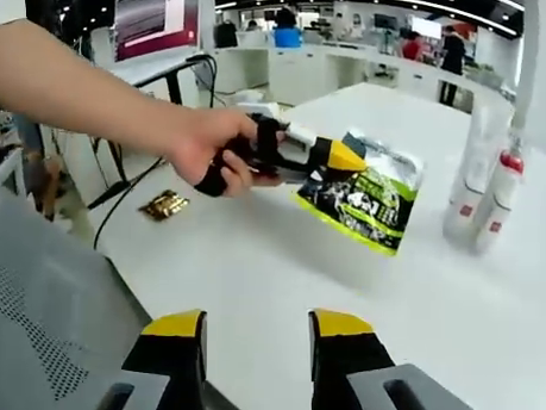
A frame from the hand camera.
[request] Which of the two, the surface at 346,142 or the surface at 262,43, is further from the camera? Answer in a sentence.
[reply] Seen from the camera, of the surface at 346,142 and the surface at 262,43 the further one is the surface at 262,43.
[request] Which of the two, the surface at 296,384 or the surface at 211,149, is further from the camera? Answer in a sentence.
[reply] Seen from the camera, of the surface at 296,384 and the surface at 211,149 the further one is the surface at 211,149.
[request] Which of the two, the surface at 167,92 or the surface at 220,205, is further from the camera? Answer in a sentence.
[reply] Seen from the camera, of the surface at 167,92 and the surface at 220,205 the further one is the surface at 167,92.
